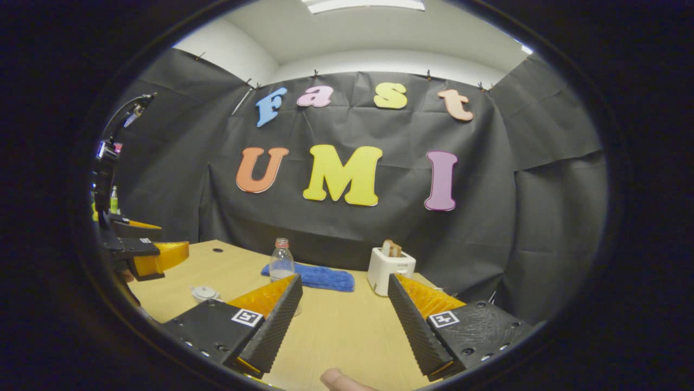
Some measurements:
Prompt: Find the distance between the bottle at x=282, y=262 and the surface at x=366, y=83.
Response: 1.247 m

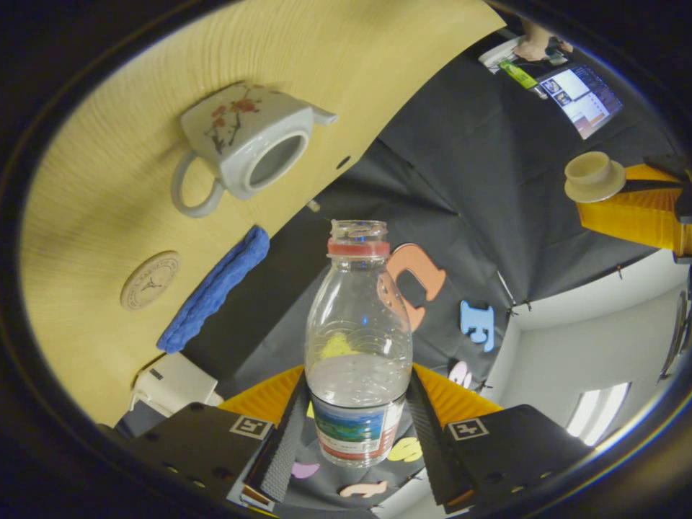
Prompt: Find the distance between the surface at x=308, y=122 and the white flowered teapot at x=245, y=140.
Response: 0.035 m

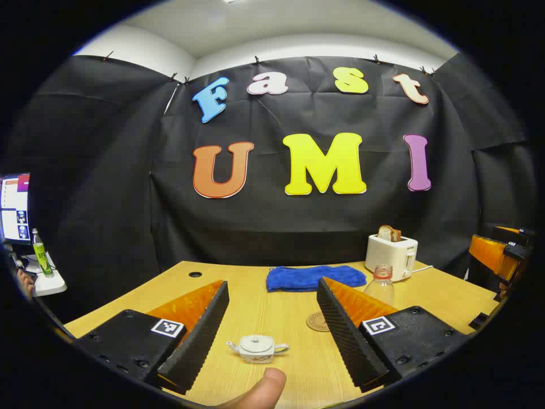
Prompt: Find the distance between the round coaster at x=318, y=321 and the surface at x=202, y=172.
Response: 0.801 m

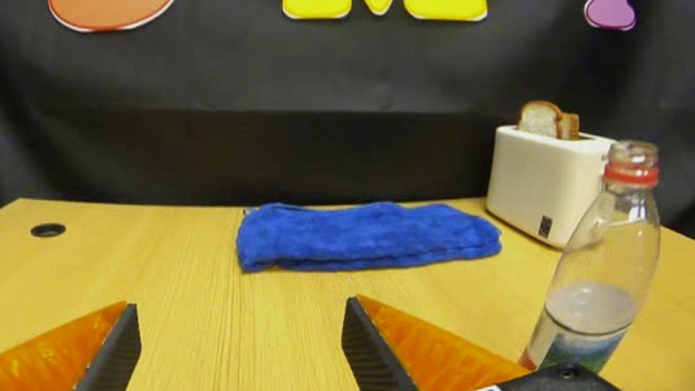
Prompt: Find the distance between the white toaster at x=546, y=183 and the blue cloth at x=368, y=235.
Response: 0.250 m

